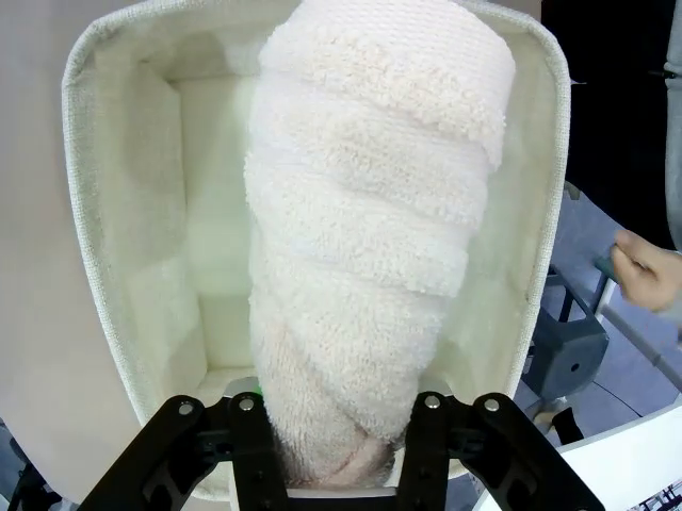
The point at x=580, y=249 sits 49.8 in from the camera.
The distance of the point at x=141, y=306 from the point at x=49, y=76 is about 7.6 in.
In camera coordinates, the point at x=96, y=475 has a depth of 14.8 in.
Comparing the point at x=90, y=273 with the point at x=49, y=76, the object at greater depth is the point at x=49, y=76.
